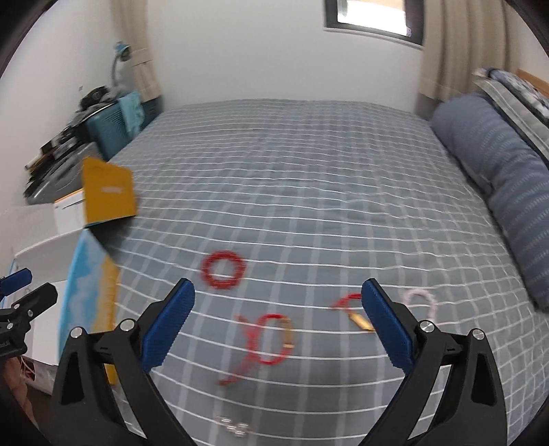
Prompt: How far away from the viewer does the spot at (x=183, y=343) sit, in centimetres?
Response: I'd say 23.5 centimetres.

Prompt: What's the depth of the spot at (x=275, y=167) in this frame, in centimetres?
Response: Roughly 56.4 centimetres.

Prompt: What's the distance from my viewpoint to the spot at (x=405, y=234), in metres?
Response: Around 0.369 metres.

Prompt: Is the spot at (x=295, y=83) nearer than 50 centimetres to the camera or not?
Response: nope

